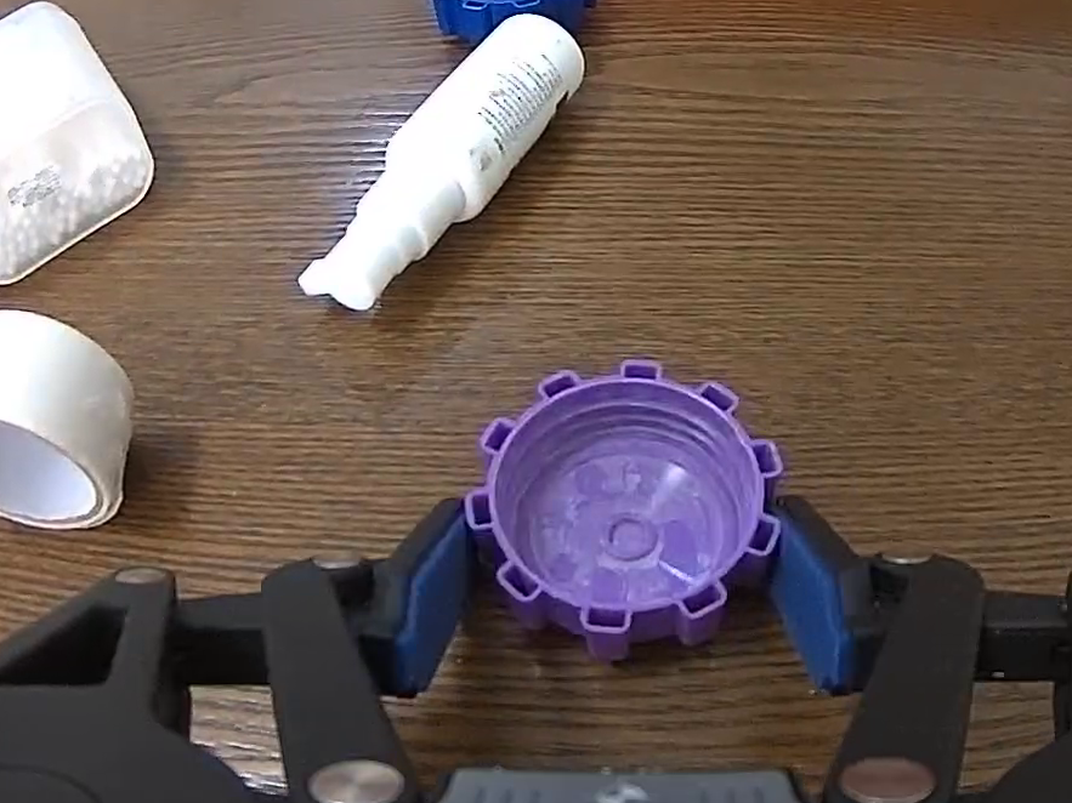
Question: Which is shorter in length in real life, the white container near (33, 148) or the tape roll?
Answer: The tape roll.

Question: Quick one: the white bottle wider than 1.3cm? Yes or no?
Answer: Yes.

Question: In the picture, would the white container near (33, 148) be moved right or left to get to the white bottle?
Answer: Right.

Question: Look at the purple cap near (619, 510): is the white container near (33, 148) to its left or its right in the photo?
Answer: Left.

